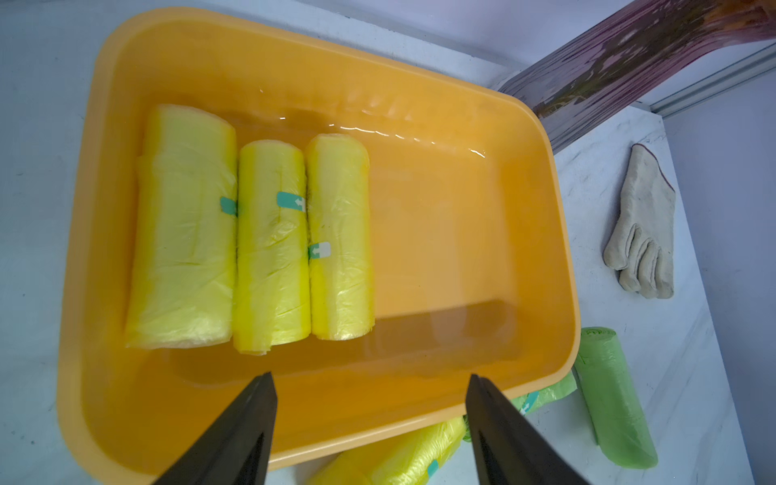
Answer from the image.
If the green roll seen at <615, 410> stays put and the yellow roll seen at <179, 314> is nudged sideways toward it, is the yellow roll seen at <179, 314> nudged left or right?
right
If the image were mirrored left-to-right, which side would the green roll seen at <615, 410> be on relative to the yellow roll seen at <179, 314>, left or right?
left
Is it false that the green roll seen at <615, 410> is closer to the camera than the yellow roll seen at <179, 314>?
yes
